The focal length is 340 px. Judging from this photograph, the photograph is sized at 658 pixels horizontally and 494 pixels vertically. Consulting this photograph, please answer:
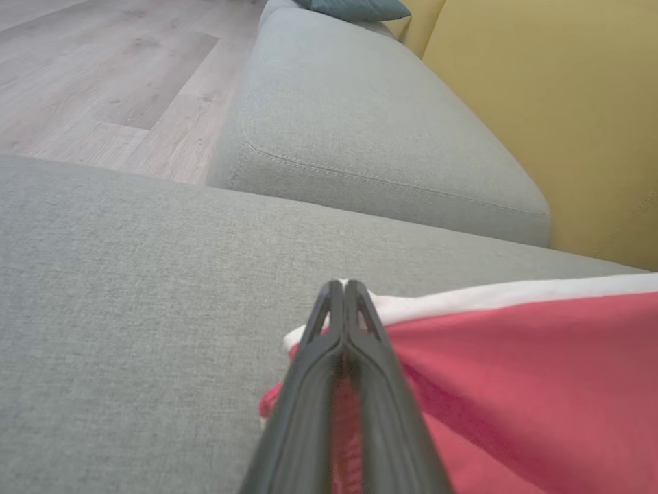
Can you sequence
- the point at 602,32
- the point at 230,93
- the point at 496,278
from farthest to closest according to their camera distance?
the point at 230,93, the point at 602,32, the point at 496,278

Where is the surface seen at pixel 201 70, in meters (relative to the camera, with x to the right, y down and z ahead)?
(-0.550, -0.766, 1.488)

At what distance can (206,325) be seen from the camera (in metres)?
0.183

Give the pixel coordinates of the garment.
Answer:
(555,370)

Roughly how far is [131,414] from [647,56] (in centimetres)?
76.9

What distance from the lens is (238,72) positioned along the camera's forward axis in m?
1.590

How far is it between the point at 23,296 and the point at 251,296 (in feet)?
0.380

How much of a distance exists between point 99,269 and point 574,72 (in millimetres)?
808

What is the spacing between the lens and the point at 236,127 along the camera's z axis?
48.1 cm

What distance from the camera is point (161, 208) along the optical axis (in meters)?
0.255

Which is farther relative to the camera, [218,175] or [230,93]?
[230,93]

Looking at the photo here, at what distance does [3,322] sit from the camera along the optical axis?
0.160 metres

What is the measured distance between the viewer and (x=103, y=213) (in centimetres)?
23.7

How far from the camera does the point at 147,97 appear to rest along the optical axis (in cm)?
117.4

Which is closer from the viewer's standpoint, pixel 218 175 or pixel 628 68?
pixel 218 175

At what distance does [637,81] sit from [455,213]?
1.189ft

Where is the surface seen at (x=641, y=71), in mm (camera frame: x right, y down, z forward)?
(487, -276, 491)

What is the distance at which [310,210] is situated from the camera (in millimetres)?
307
